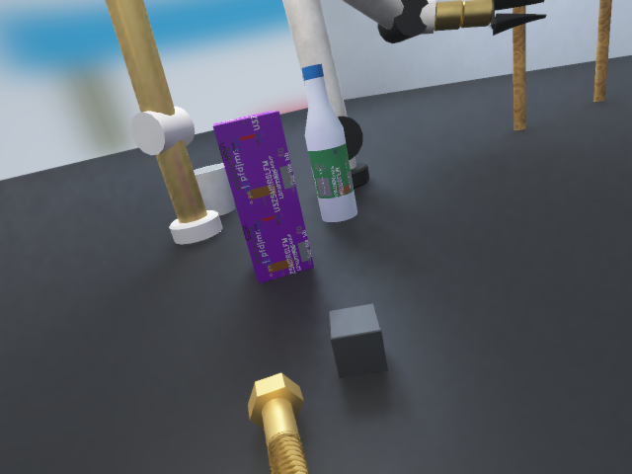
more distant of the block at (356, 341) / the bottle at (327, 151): bottle
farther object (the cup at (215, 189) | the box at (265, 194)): cup
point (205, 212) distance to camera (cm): 66.2
